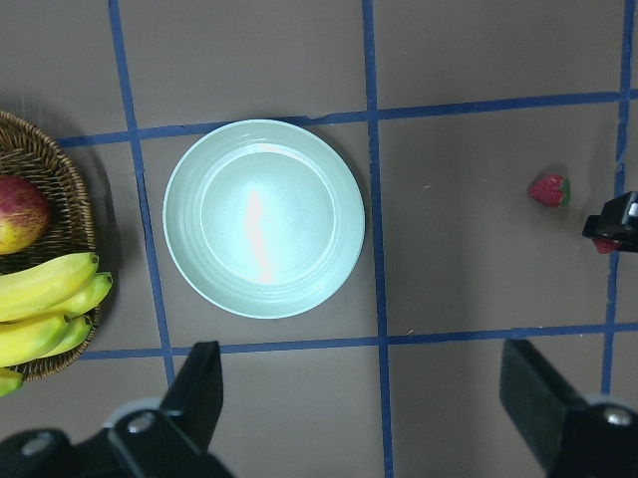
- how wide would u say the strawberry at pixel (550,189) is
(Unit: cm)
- about 3.4 cm
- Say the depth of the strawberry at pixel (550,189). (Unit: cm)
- about 43.7 cm
